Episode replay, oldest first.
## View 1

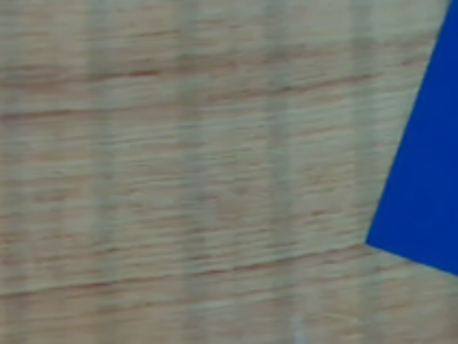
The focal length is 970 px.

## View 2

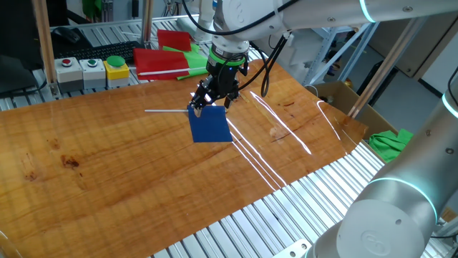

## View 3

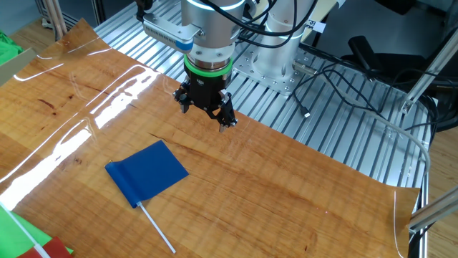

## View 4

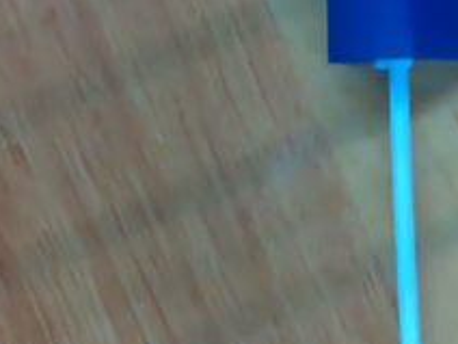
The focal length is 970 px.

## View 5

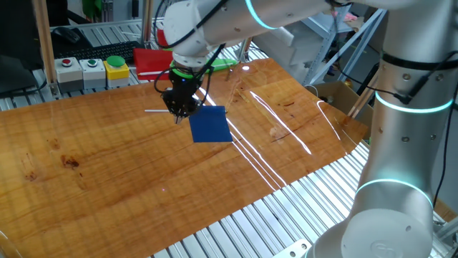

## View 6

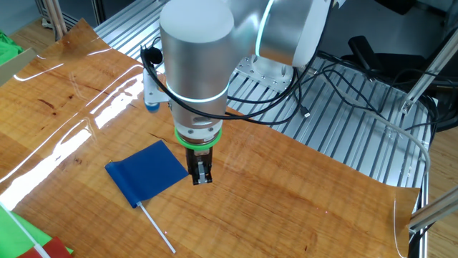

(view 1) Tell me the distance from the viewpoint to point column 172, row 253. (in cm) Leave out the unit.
45.4
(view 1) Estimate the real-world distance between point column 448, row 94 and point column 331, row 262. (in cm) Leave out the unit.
9.4
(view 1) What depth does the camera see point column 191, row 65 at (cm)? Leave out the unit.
45.3
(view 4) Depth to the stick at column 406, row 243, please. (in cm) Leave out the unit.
28.3
